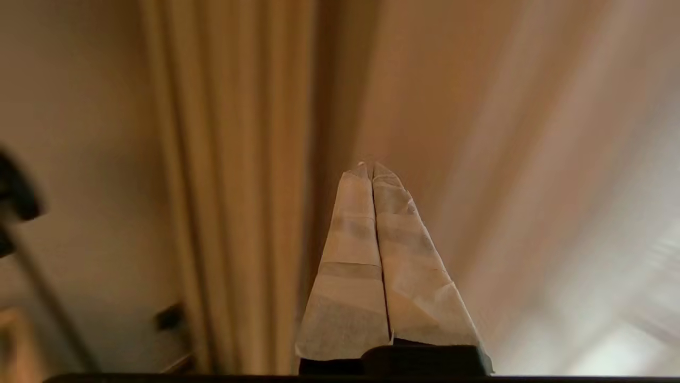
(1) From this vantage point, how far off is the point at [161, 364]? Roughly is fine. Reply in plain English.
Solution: Relative to the camera, the point at [161, 364] sits at a depth of 48 inches.
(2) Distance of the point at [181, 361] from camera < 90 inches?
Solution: yes
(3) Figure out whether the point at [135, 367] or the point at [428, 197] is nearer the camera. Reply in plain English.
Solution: Of the point at [428, 197] and the point at [135, 367], the one in front from the camera's view is the point at [428, 197].
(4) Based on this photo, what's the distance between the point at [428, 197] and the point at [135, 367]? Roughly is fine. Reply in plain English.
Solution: Going straight from the point at [428, 197] to the point at [135, 367] covers 46 inches.
